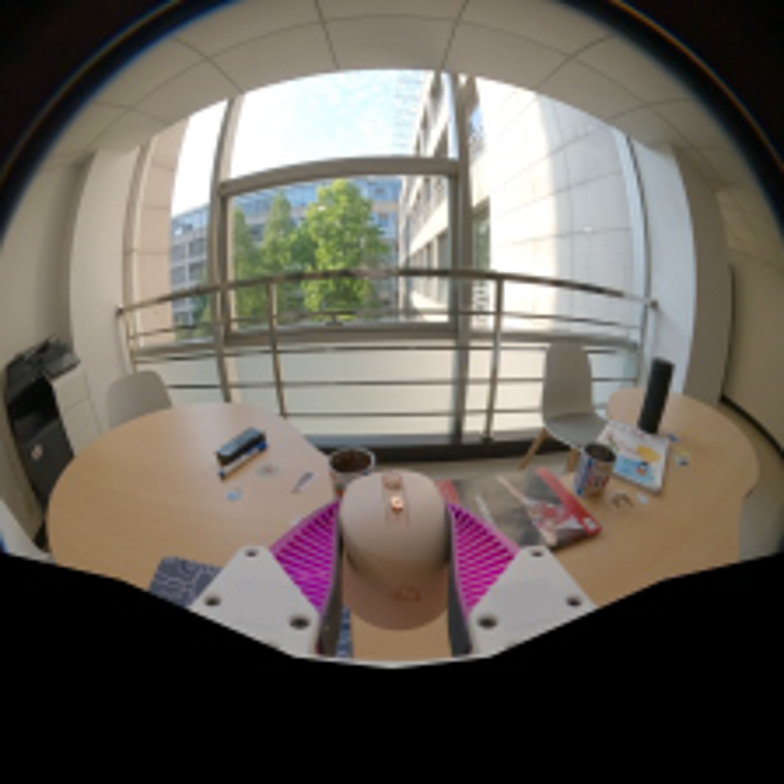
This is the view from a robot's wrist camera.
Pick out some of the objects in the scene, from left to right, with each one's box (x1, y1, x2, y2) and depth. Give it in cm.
blue patterned cloth: [150, 556, 354, 658], 28.3 cm
brown cup: [329, 448, 374, 497], 49.6 cm
red magazine: [438, 469, 602, 550], 45.4 cm
grey chair: [518, 343, 606, 469], 137.4 cm
brown cup: [574, 441, 616, 497], 47.6 cm

